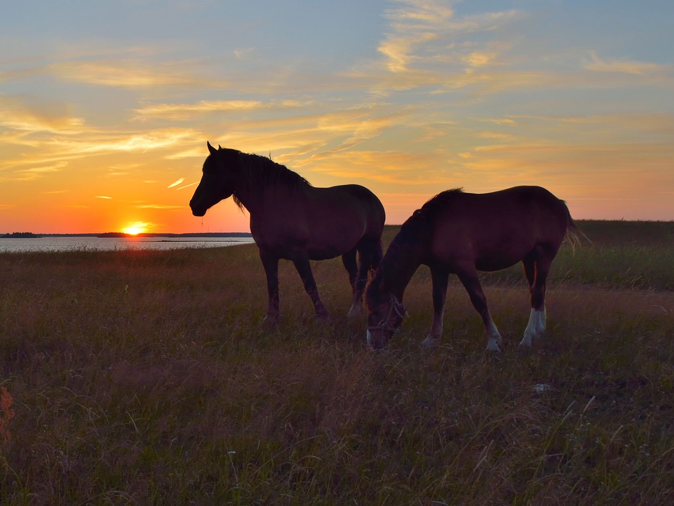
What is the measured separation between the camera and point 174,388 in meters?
4.28

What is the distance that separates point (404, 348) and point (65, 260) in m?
13.8

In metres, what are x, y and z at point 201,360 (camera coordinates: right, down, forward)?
(-1.38, 1.09, 4.95)

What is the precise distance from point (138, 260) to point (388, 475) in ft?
47.8

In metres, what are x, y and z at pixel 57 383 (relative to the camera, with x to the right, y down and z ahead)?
(-2.56, 1.20, 4.46)

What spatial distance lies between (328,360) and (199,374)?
1.25 m

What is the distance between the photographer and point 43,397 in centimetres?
388

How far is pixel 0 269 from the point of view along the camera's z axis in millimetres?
12324

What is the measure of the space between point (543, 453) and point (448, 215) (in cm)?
325

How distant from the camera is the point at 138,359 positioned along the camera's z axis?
5115 mm

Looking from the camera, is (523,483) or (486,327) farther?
(486,327)

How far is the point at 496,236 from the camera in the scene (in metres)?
6.14

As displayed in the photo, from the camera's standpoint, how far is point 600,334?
21.3 feet

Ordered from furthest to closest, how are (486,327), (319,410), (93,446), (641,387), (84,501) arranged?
(486,327) > (641,387) > (319,410) > (93,446) > (84,501)

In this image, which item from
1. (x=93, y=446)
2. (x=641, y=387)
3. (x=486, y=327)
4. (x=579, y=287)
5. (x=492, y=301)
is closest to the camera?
(x=93, y=446)

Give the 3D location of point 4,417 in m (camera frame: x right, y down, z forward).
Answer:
(-2.33, 1.15, 3.40)

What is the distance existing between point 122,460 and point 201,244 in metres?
67.6

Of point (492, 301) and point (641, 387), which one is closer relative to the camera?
point (641, 387)

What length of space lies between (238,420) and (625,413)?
314 cm

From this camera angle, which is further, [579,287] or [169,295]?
[579,287]

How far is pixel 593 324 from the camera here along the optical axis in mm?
6905

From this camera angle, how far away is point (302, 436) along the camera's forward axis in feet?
11.4

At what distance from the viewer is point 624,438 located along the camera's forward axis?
3541 millimetres
